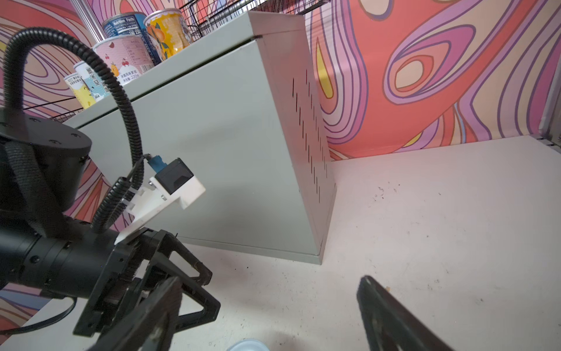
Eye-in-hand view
Input: Is the colourful can at pixel (166, 26) leftward or rightward of the gripper?
Output: left
Input: tool tip to the pink-labelled can at pixel (121, 50), in tool frame
Use millimetres. No need to be exact.
Output: left 226 / up 112 / forward 297
Input: How far forward along the tool axis does the colourful can at pixel (166, 26) sit relative to the gripper's fingertips (millimetres)? No need to be exact. Digits only.
Output: 320
Input: Based on the hand-eye camera, up or down to aim at the colourful can at pixel (166, 26)?
Output: up
